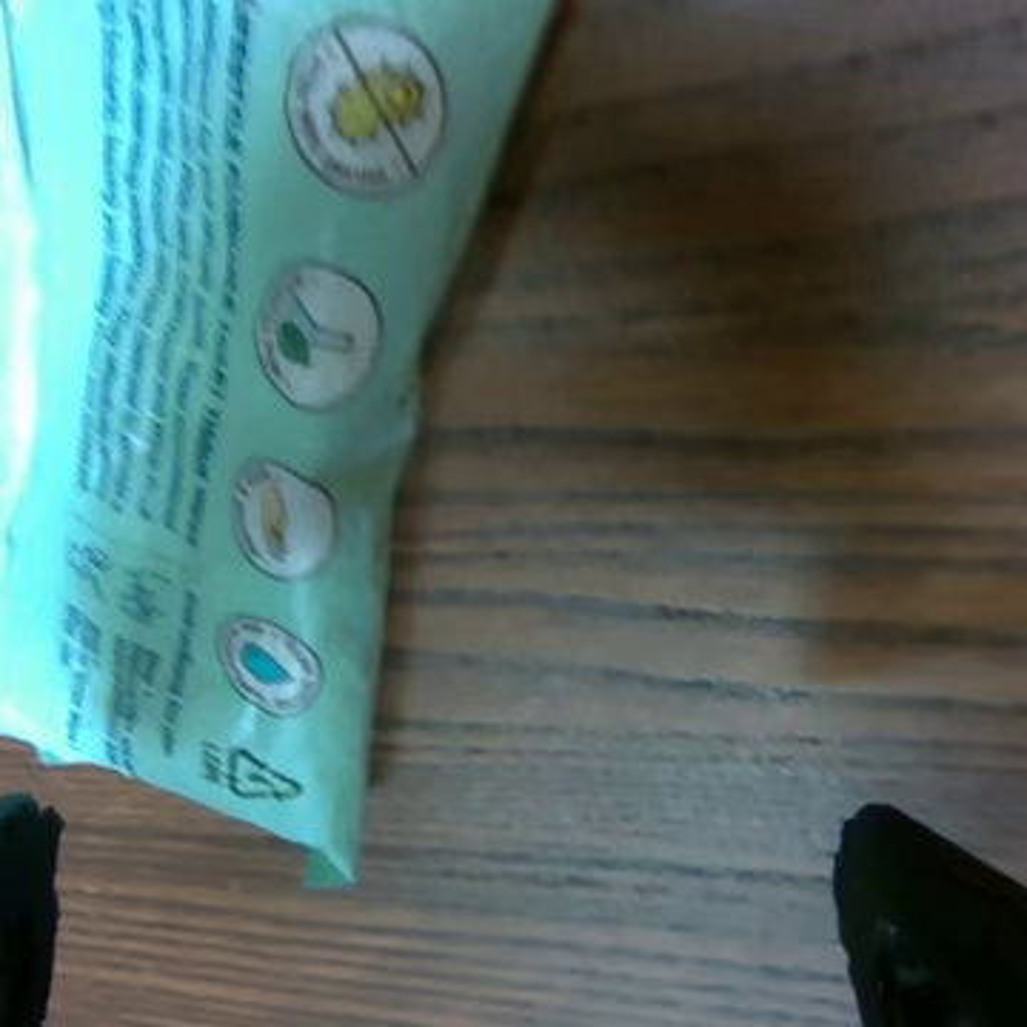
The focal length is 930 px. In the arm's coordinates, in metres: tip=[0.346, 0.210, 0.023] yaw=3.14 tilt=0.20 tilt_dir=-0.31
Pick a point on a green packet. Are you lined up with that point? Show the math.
Green packet: pixel (126, 198)
Going straight down, the gripper lands at: (514, 695)
Offset right in the picture ~ -0.034 m
Offset up in the picture ~ 0.063 m
Picture right, in the arm's axes = (cos(yaw), sin(yaw)) = (cos(3.14), sin(3.14)) = (-1.000, 0.002)
Picture up, in the arm's axes = (-sin(yaw), cos(yaw)) = (-0.002, -1.000)
Move = offset right * picture right + offset up * picture up = -0.034 * (-1.000, 0.002) + 0.063 * (-0.002, -1.000) = (0.034, -0.063) m
Target = tip + move = (0.346, 0.210) + (0.034, -0.063) = (0.380, 0.147) m
Distance to move = sqrt(0.034**2 + (-0.063)**2) = 0.072 m
Lined up (within 0.02 m)? 0.072 >= 0.02, so no
